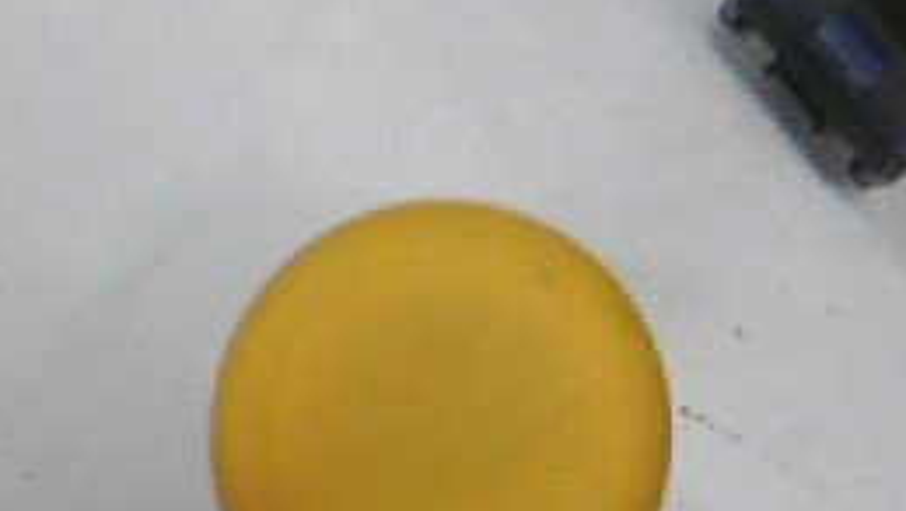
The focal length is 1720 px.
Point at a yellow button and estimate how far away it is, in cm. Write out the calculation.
Location: (442, 400)
Endpoints: (215, 435), (669, 435)
Apparent size = 669 − 215 = 454 px
Real size ≈ 3.8 cm
Depth = focal length × real size ÷ apparent size = 1720 × 3.8 ÷ 454 = 14.4 cm
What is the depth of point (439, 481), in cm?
14.0
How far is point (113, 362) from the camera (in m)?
0.218
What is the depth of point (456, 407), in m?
0.140
